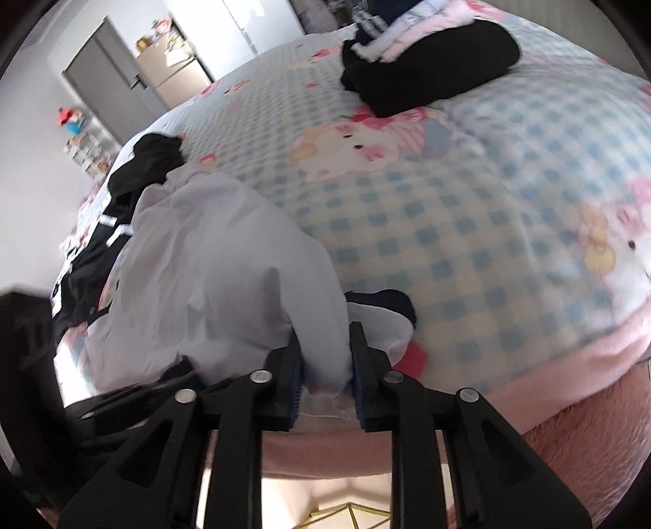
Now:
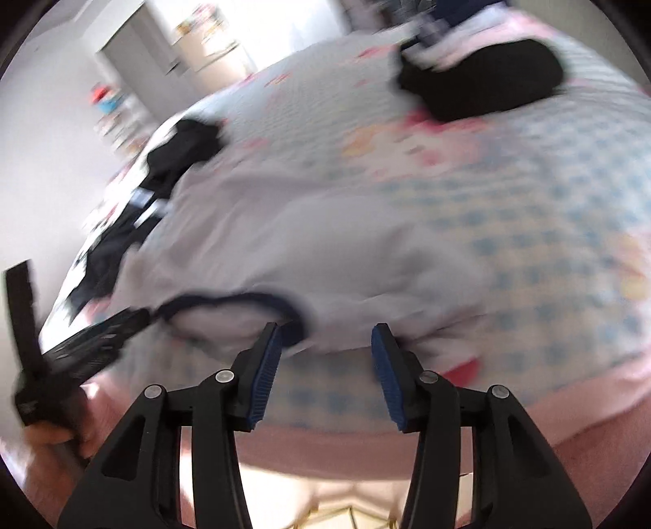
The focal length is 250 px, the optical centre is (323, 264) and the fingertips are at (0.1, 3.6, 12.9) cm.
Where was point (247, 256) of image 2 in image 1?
[199, 272]
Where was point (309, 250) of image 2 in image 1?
[255, 258]
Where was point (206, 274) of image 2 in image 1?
[165, 293]
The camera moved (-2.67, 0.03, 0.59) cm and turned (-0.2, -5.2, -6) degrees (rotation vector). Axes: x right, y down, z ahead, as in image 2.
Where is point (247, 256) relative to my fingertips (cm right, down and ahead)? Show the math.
Match in image 1: (199, 272)
Lens distortion: too large to triangulate
Depth by eye ≈ 19.9 cm
Right of the camera ≈ -6.3 cm
Down from the camera ≈ -0.7 cm
From the fingertips = (right, down, depth) - fingertips = (-6.3, -0.7, 19.9) - (0.1, 3.6, 12.9) = (-6.4, -4.3, 7.0) cm
Between the fingers? no
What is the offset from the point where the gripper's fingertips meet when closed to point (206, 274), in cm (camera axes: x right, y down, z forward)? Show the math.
Match in image 1: (165, 293)
Lens distortion: too large to triangulate
Depth by eye ≈ 21.9 cm
Right of the camera ≈ -11.1 cm
Down from the camera ≈ 0.9 cm
From the fingertips = (right, down, depth) - fingertips = (-11.1, 0.9, 21.9) - (0.1, 3.6, 12.9) = (-11.2, -2.7, 9.0) cm
Between the fingers? no
